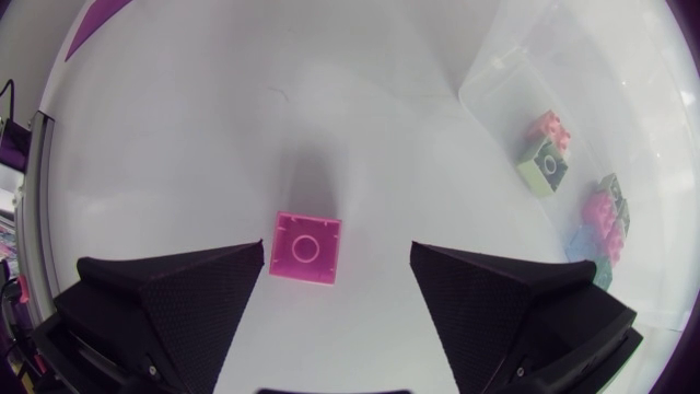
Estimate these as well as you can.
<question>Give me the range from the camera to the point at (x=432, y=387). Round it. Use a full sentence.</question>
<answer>From the lens, the point at (x=432, y=387) is about 11 cm away.</answer>
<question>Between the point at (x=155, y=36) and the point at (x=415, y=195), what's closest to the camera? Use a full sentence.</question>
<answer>From the camera's viewpoint, the closer of the point at (x=155, y=36) and the point at (x=415, y=195) is the point at (x=415, y=195).</answer>
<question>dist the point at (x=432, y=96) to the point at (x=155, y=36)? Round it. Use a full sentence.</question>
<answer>A string stretched from the point at (x=432, y=96) to the point at (x=155, y=36) would measure 28 cm.</answer>
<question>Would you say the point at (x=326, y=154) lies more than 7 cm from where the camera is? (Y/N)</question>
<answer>Y</answer>
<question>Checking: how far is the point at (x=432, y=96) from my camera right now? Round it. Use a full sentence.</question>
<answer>From where the picture was taken, the point at (x=432, y=96) is about 16 cm away.</answer>
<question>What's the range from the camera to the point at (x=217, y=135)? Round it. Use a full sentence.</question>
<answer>From the look of it, the point at (x=217, y=135) is 15 cm from the camera.</answer>
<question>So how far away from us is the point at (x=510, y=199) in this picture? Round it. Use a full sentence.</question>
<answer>The distance from the camera to the point at (x=510, y=199) is 14 cm.</answer>
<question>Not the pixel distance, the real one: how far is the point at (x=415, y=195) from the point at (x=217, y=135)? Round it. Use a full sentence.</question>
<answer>Taking depth into account, the point at (x=415, y=195) and the point at (x=217, y=135) are 13 cm apart.</answer>
